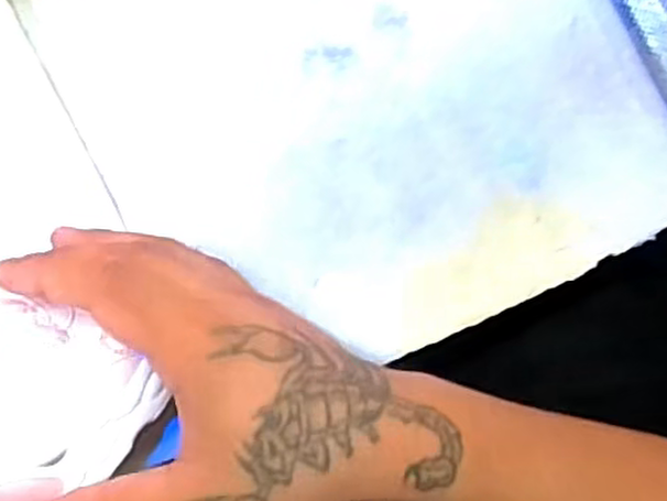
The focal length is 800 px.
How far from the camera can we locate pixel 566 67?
38.5 cm

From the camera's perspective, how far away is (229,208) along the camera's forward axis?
0.397m

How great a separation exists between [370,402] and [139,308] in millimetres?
91

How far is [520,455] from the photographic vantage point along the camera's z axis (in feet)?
0.996

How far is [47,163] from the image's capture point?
403 millimetres

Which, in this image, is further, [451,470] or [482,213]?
[482,213]

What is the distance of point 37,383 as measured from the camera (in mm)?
304

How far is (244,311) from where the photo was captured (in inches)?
11.83

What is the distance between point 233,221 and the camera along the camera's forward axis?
39.6 cm

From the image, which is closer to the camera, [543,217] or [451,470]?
[451,470]

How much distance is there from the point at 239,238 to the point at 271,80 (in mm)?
80

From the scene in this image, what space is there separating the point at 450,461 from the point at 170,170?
0.656 ft

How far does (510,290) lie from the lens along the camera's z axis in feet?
1.260

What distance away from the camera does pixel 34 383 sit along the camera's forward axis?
0.996ft

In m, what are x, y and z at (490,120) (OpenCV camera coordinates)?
(0.076, -0.063, 0.385)

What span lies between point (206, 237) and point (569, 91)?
0.627 feet

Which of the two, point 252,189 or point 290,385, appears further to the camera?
point 252,189

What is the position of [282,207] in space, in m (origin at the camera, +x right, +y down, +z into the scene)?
(-0.025, -0.021, 0.394)

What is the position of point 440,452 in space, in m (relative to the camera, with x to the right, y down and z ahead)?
(0.039, 0.074, 0.295)

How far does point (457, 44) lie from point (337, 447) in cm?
20.3

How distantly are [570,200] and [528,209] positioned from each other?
0.021 m
